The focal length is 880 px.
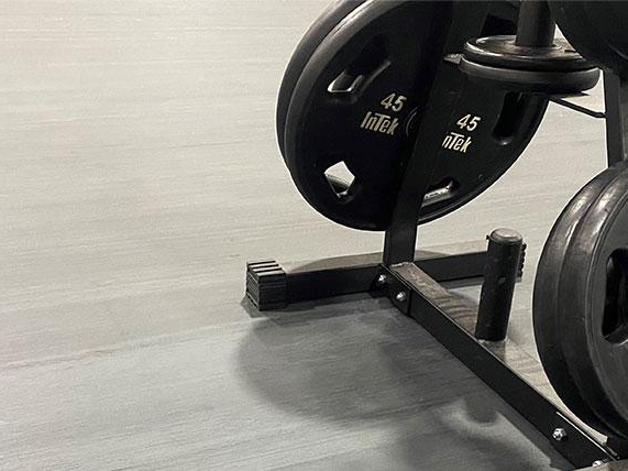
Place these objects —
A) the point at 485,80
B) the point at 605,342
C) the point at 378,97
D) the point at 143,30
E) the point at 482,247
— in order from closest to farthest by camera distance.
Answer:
the point at 605,342, the point at 485,80, the point at 378,97, the point at 482,247, the point at 143,30

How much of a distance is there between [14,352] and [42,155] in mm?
835

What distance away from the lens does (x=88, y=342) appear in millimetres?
1262

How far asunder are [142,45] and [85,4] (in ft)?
2.87

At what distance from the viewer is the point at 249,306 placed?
4.58 ft

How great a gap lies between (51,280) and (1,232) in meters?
0.21

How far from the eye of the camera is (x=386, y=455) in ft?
3.48

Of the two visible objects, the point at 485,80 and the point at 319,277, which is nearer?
the point at 485,80

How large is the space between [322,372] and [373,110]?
1.22 feet

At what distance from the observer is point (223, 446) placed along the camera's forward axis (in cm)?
106

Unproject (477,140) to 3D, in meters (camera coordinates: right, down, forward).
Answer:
(0.24, -0.14, 1.31)

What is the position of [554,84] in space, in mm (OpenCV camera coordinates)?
(274, -172, 1005)

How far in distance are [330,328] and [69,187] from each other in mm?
738

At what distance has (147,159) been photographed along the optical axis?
1.99m

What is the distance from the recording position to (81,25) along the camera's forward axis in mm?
3326

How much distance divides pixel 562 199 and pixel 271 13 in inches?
92.1

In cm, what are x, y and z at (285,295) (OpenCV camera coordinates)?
(-4, 9, 138)

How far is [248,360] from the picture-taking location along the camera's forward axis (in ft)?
4.08

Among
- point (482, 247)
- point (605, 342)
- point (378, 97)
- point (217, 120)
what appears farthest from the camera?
point (217, 120)

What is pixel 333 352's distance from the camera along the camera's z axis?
1268mm

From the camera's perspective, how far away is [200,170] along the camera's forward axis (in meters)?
1.95

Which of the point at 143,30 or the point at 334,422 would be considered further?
the point at 143,30

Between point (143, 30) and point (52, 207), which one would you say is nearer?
point (52, 207)
